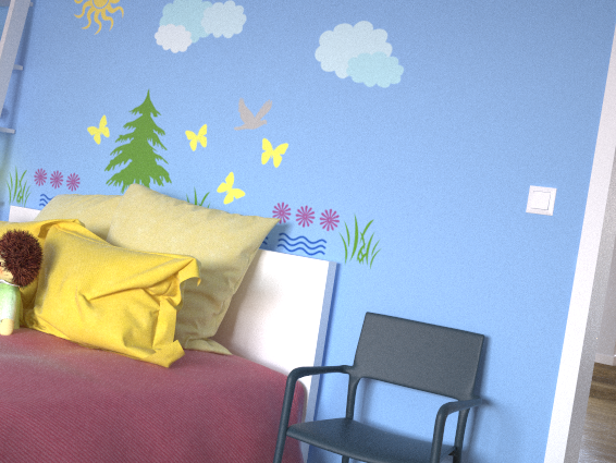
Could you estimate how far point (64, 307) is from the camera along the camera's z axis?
9.24 feet

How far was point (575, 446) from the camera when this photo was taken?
283 cm

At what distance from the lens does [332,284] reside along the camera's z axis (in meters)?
3.16

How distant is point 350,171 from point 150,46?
1031mm

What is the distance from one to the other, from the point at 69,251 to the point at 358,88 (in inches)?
42.4

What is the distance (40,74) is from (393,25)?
64.4 inches

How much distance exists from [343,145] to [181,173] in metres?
0.69

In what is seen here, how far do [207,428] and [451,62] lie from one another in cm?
135

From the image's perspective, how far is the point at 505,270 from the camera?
2896 mm

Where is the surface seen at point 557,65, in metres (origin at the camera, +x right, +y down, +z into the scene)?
(0.72, -0.48, 2.85)

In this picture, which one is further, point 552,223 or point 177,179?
point 177,179

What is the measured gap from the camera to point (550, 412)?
2798 mm

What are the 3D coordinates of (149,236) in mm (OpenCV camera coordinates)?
(-521, 18, 3148)

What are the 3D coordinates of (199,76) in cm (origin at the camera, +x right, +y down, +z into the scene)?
(-40, -57, 356)

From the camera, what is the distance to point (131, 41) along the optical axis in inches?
147

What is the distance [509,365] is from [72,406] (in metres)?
1.31

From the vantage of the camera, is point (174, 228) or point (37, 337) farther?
point (174, 228)

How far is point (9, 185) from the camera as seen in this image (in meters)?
4.07

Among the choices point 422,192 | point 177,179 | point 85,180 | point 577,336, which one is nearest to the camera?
point 577,336

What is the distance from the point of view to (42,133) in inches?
157

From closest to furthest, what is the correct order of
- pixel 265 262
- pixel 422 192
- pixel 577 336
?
pixel 577 336 → pixel 422 192 → pixel 265 262

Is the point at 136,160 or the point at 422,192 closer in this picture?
the point at 422,192

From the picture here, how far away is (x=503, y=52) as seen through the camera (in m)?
2.94
